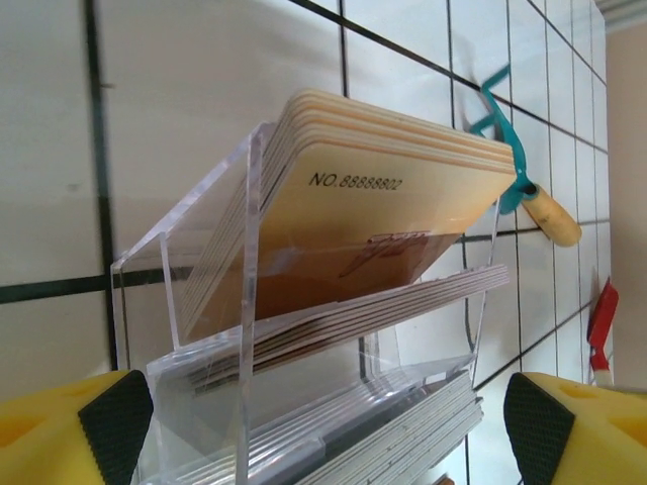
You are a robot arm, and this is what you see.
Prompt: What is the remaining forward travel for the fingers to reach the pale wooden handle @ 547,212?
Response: 9.1 inches

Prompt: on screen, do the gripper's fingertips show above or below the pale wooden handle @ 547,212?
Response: below

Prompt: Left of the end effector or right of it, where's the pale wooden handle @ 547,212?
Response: right

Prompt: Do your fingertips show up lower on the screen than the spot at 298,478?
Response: no

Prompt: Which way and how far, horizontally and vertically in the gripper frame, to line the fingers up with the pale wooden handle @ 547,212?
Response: right: 7.0 inches, down: 1.8 inches

